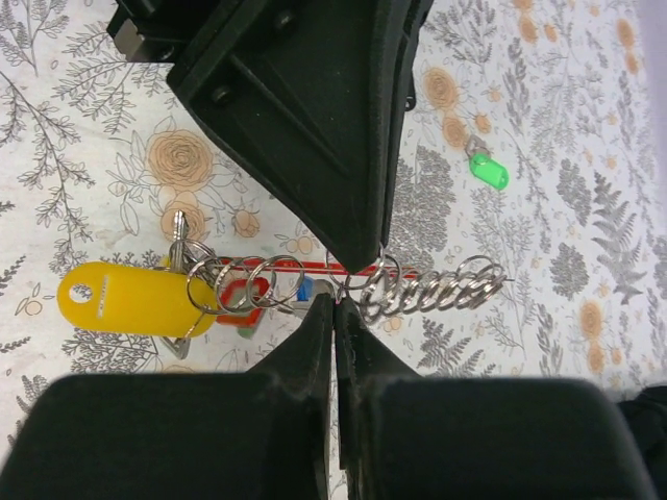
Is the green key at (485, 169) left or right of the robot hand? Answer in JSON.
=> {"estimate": "right"}
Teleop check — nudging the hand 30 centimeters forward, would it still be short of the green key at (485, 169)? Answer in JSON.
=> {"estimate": false}
